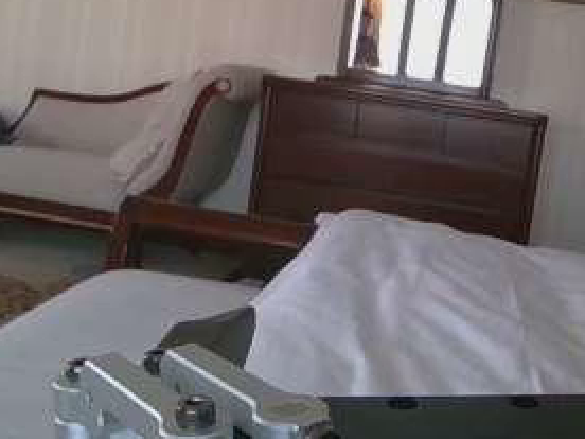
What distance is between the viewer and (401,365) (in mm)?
998

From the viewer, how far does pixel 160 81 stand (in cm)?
386.7

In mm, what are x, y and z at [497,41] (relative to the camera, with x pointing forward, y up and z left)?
(3527, 777, -894)

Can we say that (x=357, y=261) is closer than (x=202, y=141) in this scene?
Yes

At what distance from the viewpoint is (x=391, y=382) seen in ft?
3.050

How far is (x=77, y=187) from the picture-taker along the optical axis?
10.960 feet

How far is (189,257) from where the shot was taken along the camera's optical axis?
3.688 meters

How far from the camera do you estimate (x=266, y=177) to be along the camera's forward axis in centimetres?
339.6

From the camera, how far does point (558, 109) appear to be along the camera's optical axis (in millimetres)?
3552

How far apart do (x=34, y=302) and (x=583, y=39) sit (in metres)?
2.427

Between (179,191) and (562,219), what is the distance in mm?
1666

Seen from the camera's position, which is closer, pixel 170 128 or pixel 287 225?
pixel 287 225

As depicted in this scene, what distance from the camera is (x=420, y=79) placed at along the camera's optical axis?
362.8 cm

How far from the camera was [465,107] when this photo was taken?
3.198 m

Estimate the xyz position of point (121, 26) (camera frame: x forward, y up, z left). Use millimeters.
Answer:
(3860, 883, 768)

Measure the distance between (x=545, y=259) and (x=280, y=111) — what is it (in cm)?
187.0

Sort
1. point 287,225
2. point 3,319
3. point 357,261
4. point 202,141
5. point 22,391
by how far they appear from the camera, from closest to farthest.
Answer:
point 22,391
point 357,261
point 287,225
point 3,319
point 202,141

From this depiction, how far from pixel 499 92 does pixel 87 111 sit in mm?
1837

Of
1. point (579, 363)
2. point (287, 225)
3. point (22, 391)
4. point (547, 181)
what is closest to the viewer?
point (579, 363)

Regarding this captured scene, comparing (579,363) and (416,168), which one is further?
(416,168)

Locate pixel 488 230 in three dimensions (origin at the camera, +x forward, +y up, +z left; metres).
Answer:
(3.255, -0.043, -0.777)

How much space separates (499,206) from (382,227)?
1614 mm

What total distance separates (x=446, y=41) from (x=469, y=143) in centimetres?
60.3
